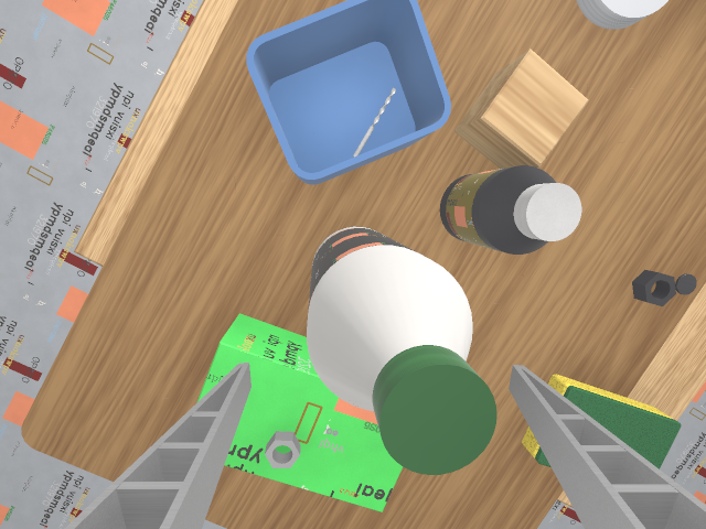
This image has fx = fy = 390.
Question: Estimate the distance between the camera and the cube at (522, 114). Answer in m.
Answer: 0.246 meters

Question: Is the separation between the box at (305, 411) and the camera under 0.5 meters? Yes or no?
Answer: yes

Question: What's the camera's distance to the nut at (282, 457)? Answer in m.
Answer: 0.251 meters

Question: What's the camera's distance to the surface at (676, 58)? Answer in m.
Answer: 0.300 meters

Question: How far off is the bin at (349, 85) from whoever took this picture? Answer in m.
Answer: 0.279 meters

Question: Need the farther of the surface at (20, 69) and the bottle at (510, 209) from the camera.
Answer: the surface at (20, 69)

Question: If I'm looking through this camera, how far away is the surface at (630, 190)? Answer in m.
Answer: 0.314 meters

